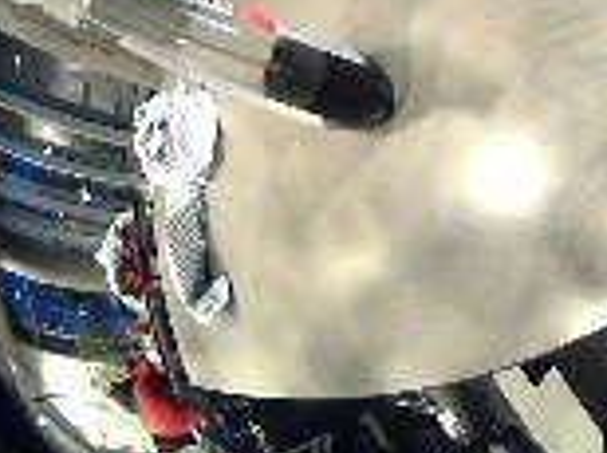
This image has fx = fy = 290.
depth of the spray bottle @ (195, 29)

11.1 cm

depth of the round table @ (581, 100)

8.1 cm

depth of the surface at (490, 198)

12.7 cm

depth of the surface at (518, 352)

12.6 cm

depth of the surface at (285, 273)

29.6 cm

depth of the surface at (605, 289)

8.8 cm

